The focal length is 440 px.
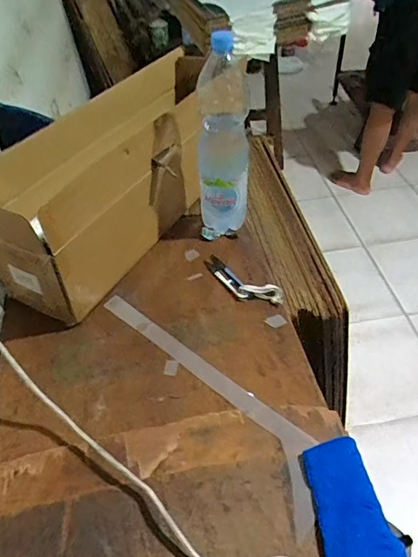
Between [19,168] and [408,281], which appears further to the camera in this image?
[408,281]

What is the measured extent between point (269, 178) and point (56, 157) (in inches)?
18.44

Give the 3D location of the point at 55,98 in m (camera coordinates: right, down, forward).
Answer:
(-0.741, -0.871, 2.142)

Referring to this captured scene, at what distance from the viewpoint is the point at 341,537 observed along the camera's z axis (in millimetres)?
486

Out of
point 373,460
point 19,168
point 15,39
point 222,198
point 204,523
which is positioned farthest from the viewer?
point 15,39

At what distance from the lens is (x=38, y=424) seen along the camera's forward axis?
61.0 cm

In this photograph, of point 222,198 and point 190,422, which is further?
point 222,198

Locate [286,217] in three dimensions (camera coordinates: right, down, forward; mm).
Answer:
(156, -122, 889)

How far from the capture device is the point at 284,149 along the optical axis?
2.498 meters

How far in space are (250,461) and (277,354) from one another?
0.168 meters

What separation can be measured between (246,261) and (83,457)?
1.370 feet

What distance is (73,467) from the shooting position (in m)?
0.561

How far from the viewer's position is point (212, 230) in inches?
33.63

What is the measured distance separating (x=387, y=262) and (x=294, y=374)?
142.0cm

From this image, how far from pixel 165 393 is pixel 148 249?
11.13 inches

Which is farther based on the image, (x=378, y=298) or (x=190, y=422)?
(x=378, y=298)

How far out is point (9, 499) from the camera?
544 millimetres

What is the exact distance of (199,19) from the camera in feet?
5.530

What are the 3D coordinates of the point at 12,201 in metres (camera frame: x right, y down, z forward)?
(-0.301, -0.119, 0.679)

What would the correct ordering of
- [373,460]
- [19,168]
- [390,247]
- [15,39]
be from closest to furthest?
[19,168], [373,460], [15,39], [390,247]

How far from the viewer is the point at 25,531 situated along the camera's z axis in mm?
519

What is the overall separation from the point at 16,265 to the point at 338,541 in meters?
0.556

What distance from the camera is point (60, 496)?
0.538 metres
